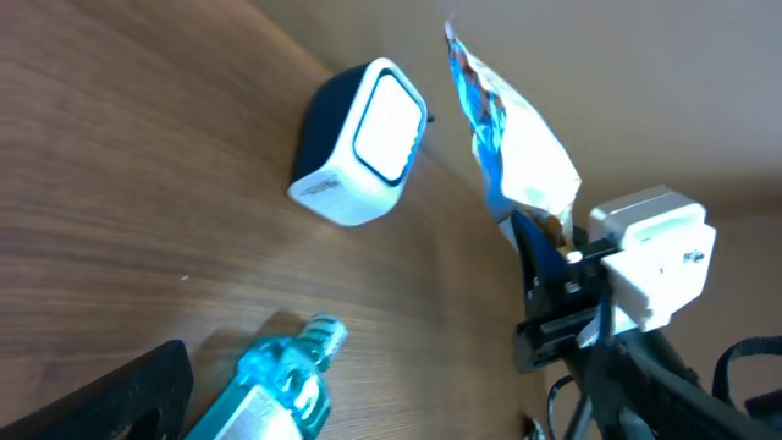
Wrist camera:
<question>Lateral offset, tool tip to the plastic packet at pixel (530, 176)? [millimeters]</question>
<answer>65 millimeters to the right, approximately.</answer>
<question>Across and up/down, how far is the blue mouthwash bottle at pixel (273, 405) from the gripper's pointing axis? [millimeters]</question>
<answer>The gripper should go 72 millimeters to the left and 134 millimeters down.</answer>
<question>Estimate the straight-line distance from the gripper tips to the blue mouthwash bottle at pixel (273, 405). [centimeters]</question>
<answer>18.0 centimeters away.</answer>
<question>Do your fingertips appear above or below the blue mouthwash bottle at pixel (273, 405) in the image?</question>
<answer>The fingertips appear above the blue mouthwash bottle at pixel (273, 405) in the image.</answer>
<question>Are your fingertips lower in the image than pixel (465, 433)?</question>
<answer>No.</answer>
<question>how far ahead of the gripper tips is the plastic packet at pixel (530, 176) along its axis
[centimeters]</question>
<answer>10.3 centimeters forward.</answer>
